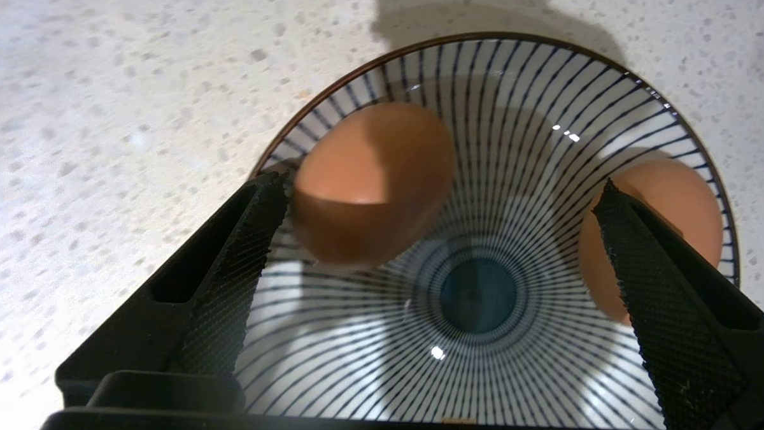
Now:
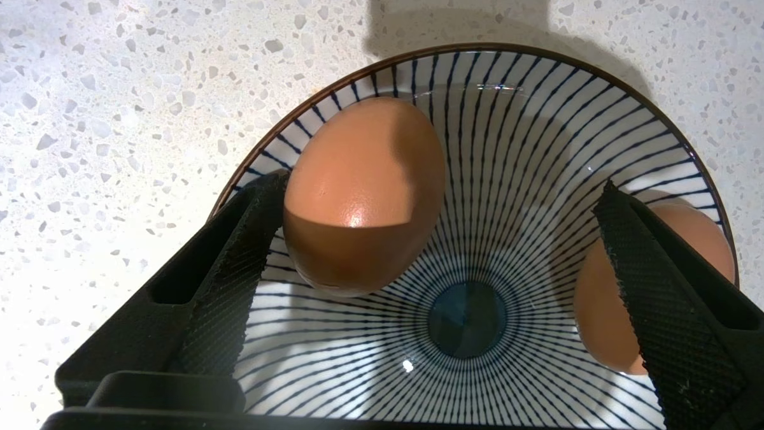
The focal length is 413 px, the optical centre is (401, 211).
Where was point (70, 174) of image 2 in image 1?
[91, 196]
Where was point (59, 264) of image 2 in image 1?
[91, 277]
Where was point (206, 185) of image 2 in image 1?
[212, 191]
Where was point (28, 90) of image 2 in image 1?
[45, 124]
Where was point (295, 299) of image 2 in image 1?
[306, 288]
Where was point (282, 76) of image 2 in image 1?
[269, 82]
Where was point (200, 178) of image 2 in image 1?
[206, 185]
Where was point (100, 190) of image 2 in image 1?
[119, 207]
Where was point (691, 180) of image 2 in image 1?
[672, 133]
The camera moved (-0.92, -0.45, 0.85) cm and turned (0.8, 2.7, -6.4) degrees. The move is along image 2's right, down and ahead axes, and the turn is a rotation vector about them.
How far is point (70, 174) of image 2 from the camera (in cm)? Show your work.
Match in image 1: (91, 196)
Lens distortion: small
Without the rotation = (91, 196) rotated by (-0.8, -2.7, 6.4) degrees = (63, 164)
Disparity in y = 164 - 174 = -10 px
Pixels from centre = 164 - 211 = -47 px
Depth = (focal length * move down - pixels from centre * move ahead) / disparity = (413 * (-0.45) - (-47) * 0.85) / (-10) = (-185.85 - (-39.95)) / (-10) = -145.9 / (-10) = 14.6 cm
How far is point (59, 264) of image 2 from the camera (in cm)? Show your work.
Match in image 1: (91, 277)
Lens distortion: small
Without the rotation = (91, 277) rotated by (-0.8, -2.7, 6.4) degrees = (53, 248)
Disparity in y = 248 - 264 = -16 px
Pixels from centre = 248 - 211 = 37 px
Depth = (focal length * move down - pixels from centre * move ahead) / disparity = (413 * (-0.45) - 37 * 0.85) / (-16) = (-185.85 - 31.45) / (-16) = -217.3 / (-16) = 13.6 cm
